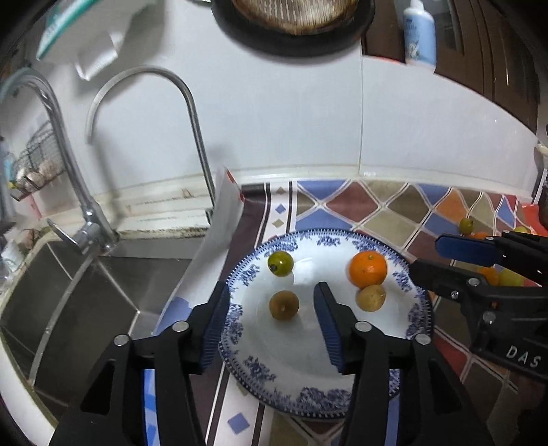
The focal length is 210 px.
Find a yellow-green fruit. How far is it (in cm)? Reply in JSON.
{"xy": [280, 262], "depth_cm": 21.3}
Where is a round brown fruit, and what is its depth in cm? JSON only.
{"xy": [284, 302], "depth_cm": 17.0}
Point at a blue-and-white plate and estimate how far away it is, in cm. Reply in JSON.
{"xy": [278, 360], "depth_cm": 14.9}
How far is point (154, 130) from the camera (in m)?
0.284
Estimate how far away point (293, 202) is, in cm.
32.8
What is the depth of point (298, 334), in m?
0.168
